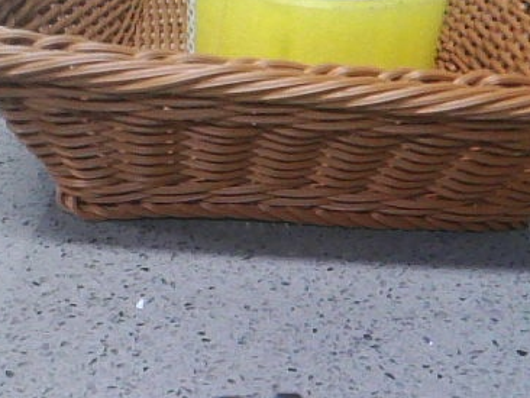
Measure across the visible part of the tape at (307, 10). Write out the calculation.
Actual span ~ 10.2 cm
Edge pixels: (188, 13), (442, 13)
Apparent span = 442 - 188 = 254 px
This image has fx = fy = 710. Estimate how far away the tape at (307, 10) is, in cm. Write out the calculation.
Depth = focal length * actual span / apparent span = 710 * 10.2 / 254 = 28.5 cm
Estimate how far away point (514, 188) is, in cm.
23.8
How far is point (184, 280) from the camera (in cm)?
23.0
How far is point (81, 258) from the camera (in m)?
0.235
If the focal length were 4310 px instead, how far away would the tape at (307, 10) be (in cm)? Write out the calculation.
Depth = focal length * actual span / apparent span = 4310 * 10.2 / 254 = 173.1 cm
